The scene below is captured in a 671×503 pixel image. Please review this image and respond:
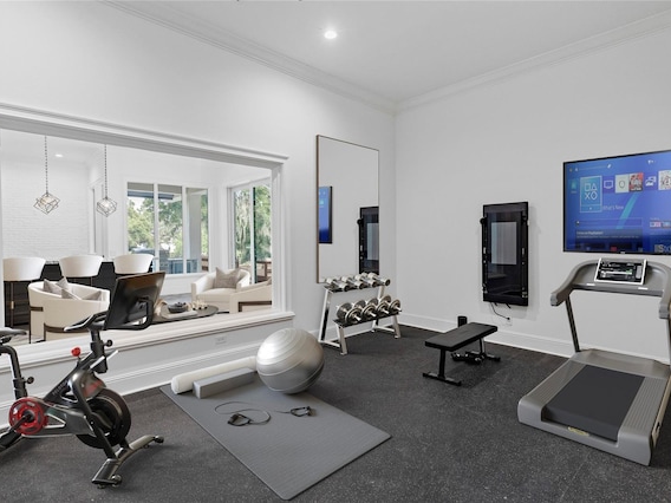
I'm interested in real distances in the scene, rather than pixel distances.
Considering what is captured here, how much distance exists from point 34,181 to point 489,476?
31.5ft

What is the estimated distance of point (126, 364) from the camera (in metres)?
3.00

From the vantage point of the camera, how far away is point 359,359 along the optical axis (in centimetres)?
389

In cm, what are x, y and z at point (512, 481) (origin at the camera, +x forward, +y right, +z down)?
(197, 91, 118)

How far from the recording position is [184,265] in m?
8.63

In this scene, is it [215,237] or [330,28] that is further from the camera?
[215,237]

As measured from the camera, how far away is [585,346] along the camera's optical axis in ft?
12.7

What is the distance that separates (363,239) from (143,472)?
3597 millimetres

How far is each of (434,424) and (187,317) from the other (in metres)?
2.73

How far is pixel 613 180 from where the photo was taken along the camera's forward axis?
3659 mm

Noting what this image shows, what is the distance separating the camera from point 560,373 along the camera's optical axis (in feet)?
9.59

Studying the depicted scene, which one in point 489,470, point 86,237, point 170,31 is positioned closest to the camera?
point 489,470

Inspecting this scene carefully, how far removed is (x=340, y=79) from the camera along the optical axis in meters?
4.56

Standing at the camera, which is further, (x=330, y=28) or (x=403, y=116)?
(x=403, y=116)

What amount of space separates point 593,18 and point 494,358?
127 inches

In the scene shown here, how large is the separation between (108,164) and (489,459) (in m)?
8.14

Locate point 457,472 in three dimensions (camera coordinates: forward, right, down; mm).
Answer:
(2032, 648, 1178)

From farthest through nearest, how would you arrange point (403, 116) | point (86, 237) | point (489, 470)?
point (86, 237) → point (403, 116) → point (489, 470)

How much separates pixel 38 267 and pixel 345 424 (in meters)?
5.18

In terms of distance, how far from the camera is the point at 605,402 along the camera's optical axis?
2487 millimetres

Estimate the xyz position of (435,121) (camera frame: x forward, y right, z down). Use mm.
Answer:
(5006, 1304, -1713)

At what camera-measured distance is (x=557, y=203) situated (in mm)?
4016

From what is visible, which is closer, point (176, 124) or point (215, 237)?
point (176, 124)
